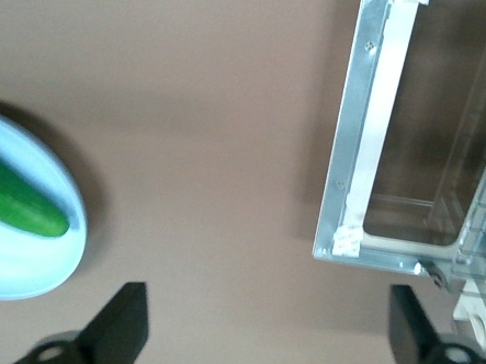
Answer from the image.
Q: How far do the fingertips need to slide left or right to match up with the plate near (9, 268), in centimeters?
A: I'd say 30.7 centimeters to the left.
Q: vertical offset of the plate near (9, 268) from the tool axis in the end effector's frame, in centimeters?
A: The gripper should go 12.0 centimeters down.
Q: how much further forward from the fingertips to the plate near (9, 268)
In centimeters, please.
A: 27.9 centimeters along the approach axis.
